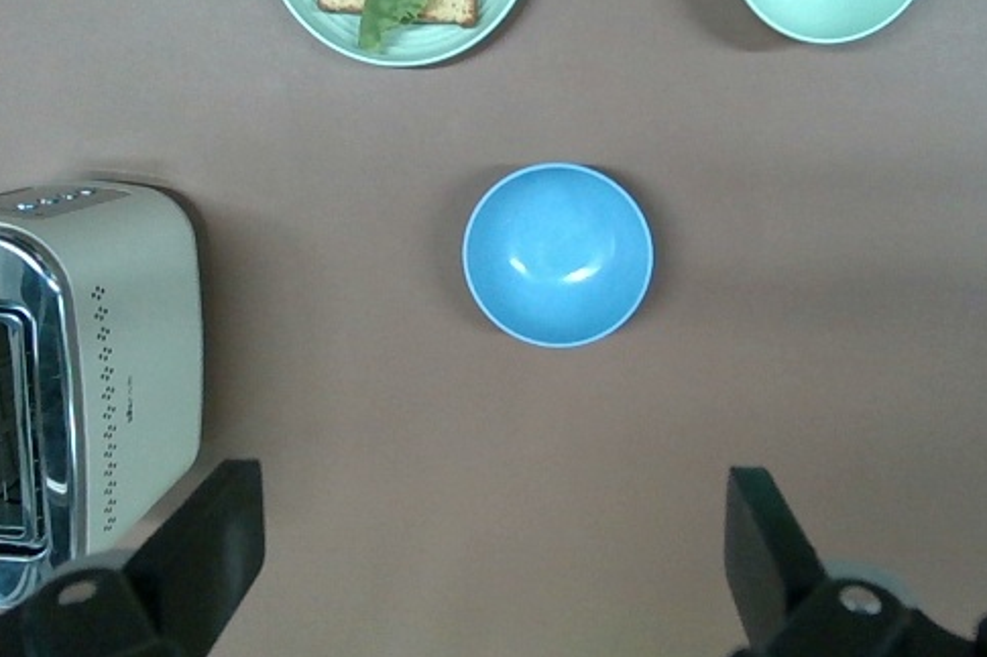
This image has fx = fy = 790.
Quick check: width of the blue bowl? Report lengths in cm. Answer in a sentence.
That'd be about 13.9 cm.
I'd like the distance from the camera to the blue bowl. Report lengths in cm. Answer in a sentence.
I'd estimate 61.2 cm.
